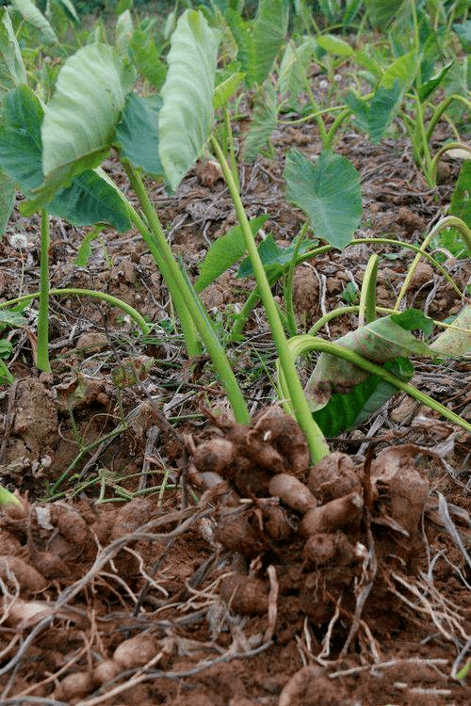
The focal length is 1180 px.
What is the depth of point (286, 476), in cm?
126.2
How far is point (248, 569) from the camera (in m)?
1.27
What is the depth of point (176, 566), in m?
1.37
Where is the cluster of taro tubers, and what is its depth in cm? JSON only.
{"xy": [305, 515], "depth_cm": 124.8}
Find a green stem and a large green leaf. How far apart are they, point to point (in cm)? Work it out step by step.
Green stem: pixel (275, 320), depth: about 137.2 cm
Large green leaf: pixel (186, 96), depth: about 131.1 cm
Gap in the image plane: about 26.6 cm
Depth gap = 137.2 - 131.1 = 6.1 cm
Straight-line distance = sqrt(gap in the image plane^2 + depth gap^2) = sqrt(26.6^2 + 6.1^2) = 27.3 cm
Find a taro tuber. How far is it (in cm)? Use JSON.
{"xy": [332, 515], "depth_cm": 122.7}
